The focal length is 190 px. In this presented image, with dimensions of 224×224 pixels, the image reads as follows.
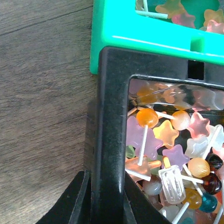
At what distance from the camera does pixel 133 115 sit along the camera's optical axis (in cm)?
13.3

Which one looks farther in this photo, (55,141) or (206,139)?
(206,139)

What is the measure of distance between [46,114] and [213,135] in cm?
12.5

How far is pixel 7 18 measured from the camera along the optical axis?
12.5cm

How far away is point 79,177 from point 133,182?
0.074 ft

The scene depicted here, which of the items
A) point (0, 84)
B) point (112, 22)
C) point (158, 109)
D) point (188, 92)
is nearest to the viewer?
point (112, 22)

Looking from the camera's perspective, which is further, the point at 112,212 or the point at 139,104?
the point at 139,104

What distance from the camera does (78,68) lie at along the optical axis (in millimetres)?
138

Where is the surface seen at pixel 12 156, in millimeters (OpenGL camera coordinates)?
(-65, -29, -122)

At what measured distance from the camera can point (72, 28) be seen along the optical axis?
0.453 ft

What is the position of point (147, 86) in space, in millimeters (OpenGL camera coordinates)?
(15, 11, -82)

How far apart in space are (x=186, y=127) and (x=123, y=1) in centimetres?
10.8

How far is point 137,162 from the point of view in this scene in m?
0.13

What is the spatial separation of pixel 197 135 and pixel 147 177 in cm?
5.2

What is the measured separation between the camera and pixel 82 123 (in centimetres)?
13.7

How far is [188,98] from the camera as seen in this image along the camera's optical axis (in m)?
0.11

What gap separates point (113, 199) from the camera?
0.216 ft

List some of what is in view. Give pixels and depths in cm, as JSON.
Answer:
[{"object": "candies", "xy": [173, 149], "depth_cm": 14.4}]
